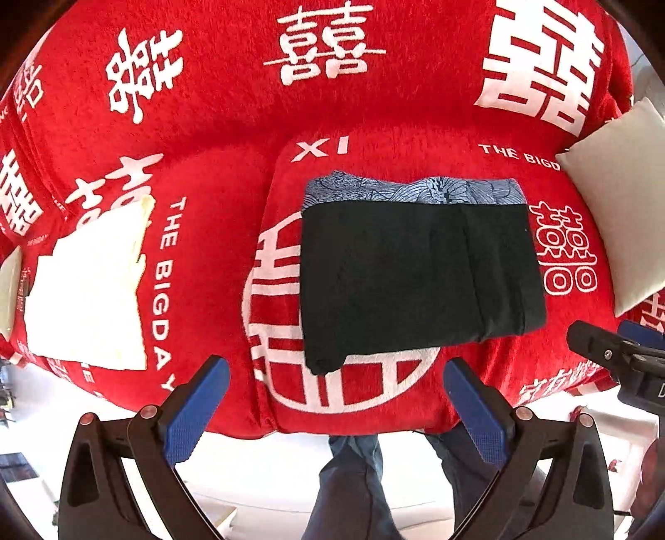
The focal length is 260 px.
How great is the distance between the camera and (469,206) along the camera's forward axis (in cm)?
25.9

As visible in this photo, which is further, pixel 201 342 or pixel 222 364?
pixel 201 342

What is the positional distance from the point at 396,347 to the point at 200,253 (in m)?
0.31

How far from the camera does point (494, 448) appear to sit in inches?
2.37

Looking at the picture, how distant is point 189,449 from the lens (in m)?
0.07

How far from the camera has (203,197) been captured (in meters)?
0.39

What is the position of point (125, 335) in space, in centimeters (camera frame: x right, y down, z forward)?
(-34.9, 8.8, 31.7)

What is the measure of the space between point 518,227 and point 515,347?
162 mm

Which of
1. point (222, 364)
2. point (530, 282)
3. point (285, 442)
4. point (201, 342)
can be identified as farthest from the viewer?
point (285, 442)

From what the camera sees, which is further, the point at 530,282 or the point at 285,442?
the point at 285,442

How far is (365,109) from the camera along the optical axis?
0.38 meters

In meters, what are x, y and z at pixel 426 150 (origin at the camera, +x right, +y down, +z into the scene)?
(0.157, -0.228, 0.382)

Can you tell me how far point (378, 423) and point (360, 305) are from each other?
18.3cm

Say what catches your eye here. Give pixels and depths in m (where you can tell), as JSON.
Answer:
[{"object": "folded white garment", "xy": [92, 291]}, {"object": "red sofa seat", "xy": [374, 403], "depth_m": 0.298}, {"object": "blue patterned folded garment", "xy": [412, 189], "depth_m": 0.264}]

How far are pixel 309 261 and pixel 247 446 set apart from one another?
2.632 feet

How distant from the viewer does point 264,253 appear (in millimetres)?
368

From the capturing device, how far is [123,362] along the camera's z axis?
1.014 ft

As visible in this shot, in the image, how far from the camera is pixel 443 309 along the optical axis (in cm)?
23.8
